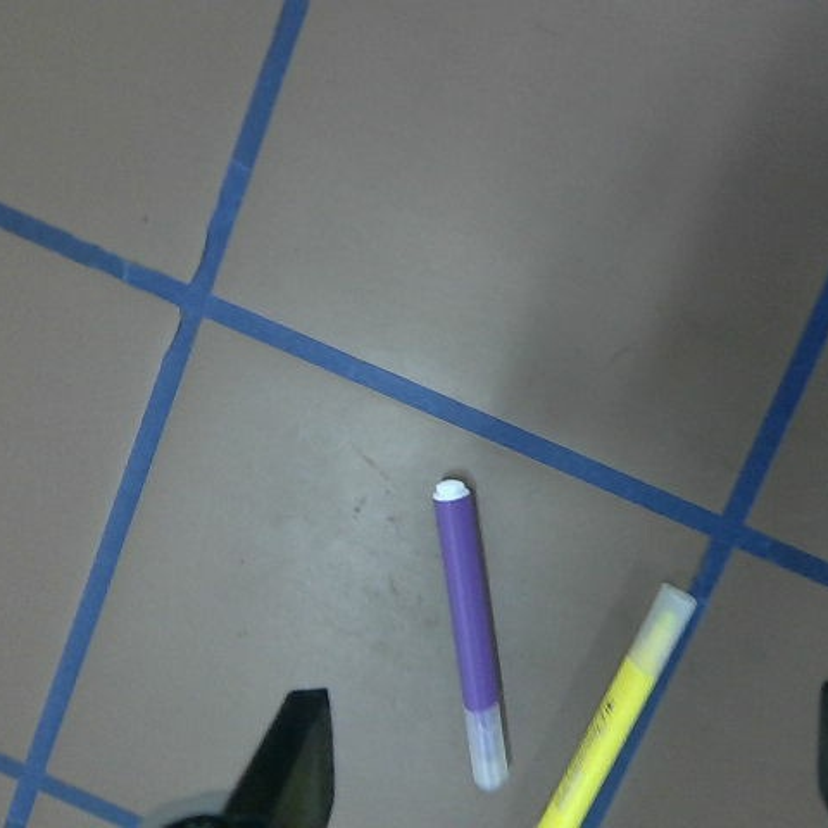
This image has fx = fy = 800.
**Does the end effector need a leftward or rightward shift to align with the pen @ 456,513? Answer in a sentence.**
Compared with the jaws, the pen @ 456,513 is off to the left.

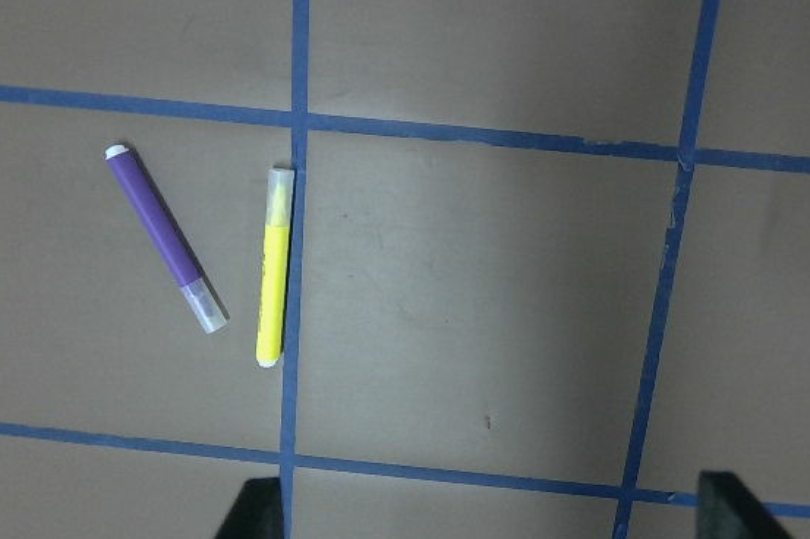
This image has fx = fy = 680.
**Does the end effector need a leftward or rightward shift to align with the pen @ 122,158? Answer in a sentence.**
Compared with the jaws, the pen @ 122,158 is off to the left.

